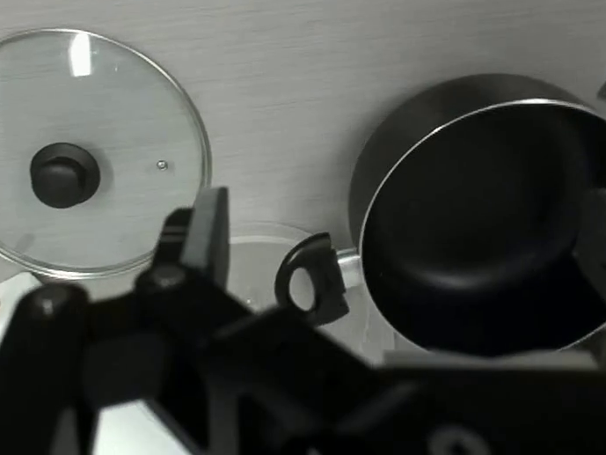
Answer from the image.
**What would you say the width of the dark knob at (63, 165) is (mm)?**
about 55 mm

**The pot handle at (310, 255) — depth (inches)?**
about 20.2 in

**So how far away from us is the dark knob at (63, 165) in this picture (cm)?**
about 52.9 cm

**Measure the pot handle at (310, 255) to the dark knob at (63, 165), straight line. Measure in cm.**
about 21.4 cm

